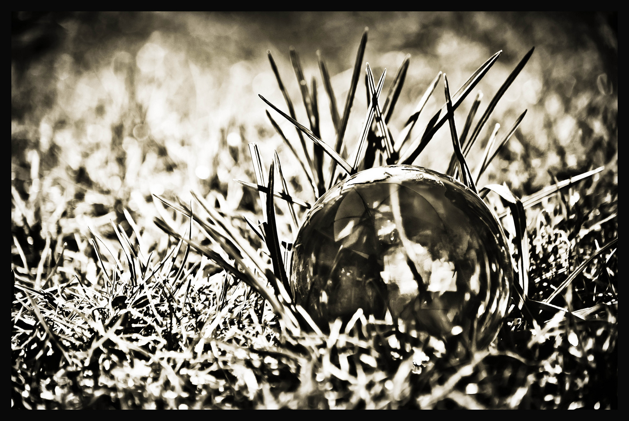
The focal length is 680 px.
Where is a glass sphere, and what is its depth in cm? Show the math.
Position in the image: (404, 255)
Edges: (298, 235), (511, 276)
Apparent size = √((511 − 298)² + (276 − 235)²) = 217 px
True size ≈ 6.3 cm
Depth = focal length × true size ÷ apparent size = 680 × 6.3 ÷ 217 = 19.7 cm
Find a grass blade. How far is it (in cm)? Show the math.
Position in the image: (274, 238)
Edges: (271, 163), (280, 294)
Apparent size = √((280 − 271)² + (294 − 163)²) = 131 px
True size ≈ 4.1 cm
Depth = focal length × true size ÷ apparent size = 680 × 4.1 ÷ 131 = 21.3 cm
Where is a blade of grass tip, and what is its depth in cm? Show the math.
Position in the image: (348, 106)
Edges: (329, 188), (365, 27)
Apparent size = √((365 − 329)² + (188 − 27)²) = 165 px
True size ≈ 6.1 cm
Depth = focal length × true size ÷ apparent size = 680 × 6.1 ÷ 165 = 25.1 cm
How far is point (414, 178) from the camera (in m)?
0.20
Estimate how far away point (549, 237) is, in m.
0.27
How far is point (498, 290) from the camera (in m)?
0.20
